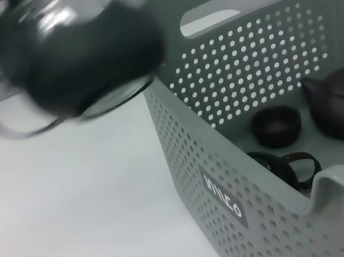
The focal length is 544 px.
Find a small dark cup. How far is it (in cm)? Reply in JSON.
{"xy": [276, 125], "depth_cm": 53.4}
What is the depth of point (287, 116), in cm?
53.6
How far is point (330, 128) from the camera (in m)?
0.52
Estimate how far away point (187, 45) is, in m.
0.49
